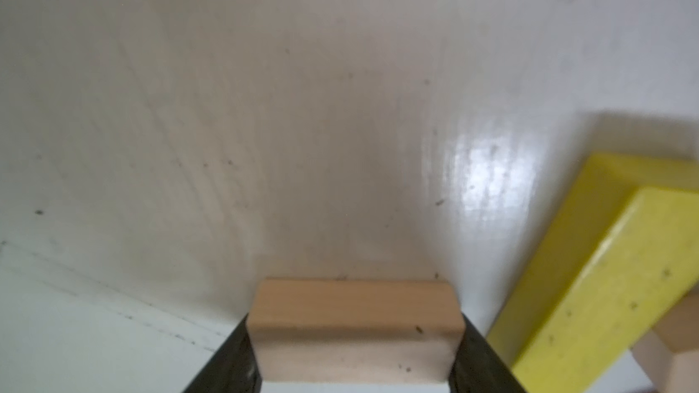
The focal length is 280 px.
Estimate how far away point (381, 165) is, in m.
0.066
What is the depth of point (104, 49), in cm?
5.4
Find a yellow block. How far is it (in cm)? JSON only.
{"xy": [651, 217], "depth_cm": 5.7}
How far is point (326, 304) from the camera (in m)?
0.078
